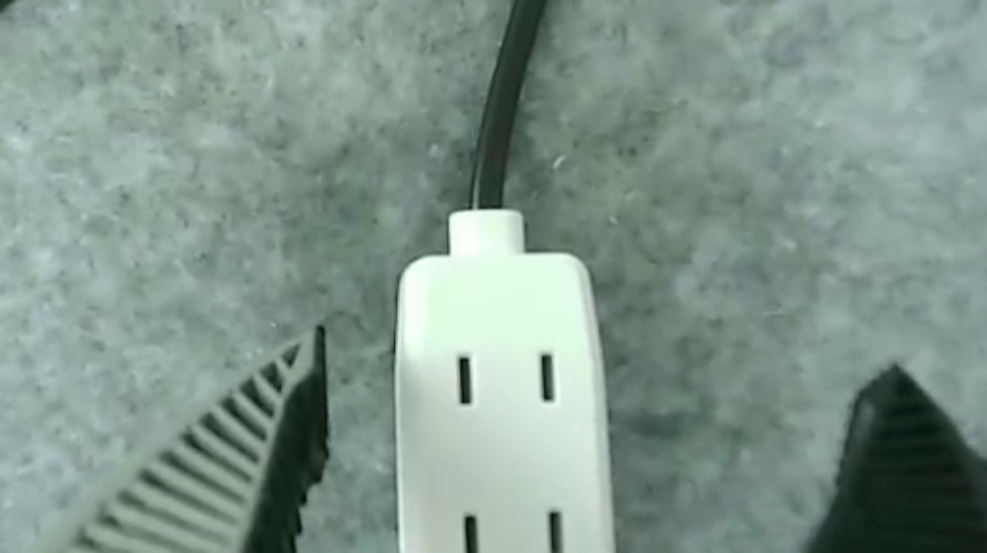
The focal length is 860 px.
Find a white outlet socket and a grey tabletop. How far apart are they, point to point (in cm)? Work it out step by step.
White outlet socket: at (501, 422), depth ≈ 10.9 cm
Grey tabletop: at (801, 35), depth ≈ 12.6 cm
Offset in the image plane ≈ 6.9 cm
Depth offset = 12.6 - 10.9 = 1.7 cm
Distance = √(offset in the image plane² + depth offset²) = √(6.9² + 1.7²) = 7.1 cm
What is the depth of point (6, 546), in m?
0.134
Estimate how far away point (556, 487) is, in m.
0.108
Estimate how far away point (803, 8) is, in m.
0.125
